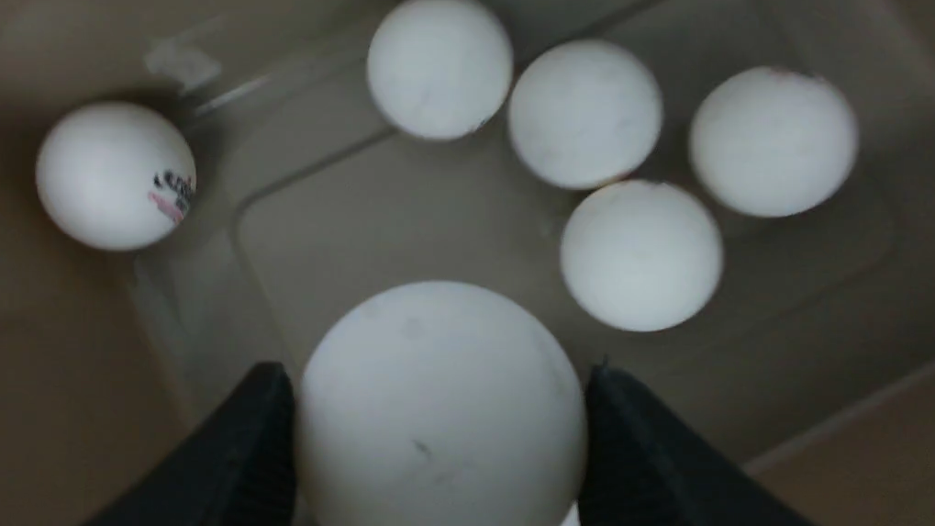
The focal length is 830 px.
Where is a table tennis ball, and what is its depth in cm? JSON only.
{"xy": [440, 410], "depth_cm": 10.0}
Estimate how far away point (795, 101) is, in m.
0.209
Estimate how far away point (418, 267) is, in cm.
24.2
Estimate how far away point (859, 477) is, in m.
0.204
